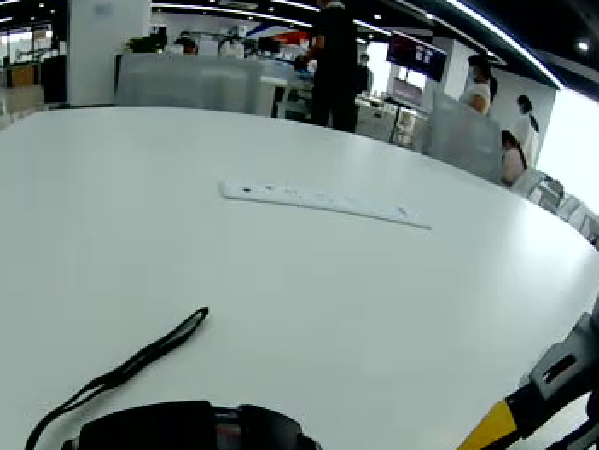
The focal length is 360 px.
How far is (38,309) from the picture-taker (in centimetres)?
19.1

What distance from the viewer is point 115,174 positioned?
413mm

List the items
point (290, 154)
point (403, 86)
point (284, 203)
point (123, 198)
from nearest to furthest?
point (123, 198)
point (284, 203)
point (290, 154)
point (403, 86)

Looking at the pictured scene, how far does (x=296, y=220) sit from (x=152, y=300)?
200mm

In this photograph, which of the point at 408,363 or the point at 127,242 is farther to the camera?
the point at 127,242

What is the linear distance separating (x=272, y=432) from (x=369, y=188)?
0.520 m

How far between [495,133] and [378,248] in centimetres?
154.1

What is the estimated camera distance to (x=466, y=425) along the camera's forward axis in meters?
0.200

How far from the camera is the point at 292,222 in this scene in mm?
387

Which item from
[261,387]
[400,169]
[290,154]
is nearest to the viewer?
[261,387]

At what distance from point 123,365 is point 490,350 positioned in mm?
298

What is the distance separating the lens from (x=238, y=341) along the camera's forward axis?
0.215 metres

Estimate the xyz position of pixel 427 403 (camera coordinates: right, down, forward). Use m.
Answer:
(0.091, 0.110, 0.210)

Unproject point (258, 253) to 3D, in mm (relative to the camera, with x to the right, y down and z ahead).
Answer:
(-36, 25, 316)

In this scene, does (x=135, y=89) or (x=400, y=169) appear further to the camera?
(x=135, y=89)

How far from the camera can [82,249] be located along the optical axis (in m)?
0.261

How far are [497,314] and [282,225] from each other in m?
0.250

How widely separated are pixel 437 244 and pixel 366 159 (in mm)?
347

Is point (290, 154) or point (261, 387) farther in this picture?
point (290, 154)

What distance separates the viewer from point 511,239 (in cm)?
61.0

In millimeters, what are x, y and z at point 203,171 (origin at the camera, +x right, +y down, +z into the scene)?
(-123, -74, 469)

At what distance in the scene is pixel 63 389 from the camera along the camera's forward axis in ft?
0.482

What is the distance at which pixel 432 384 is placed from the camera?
0.226 m
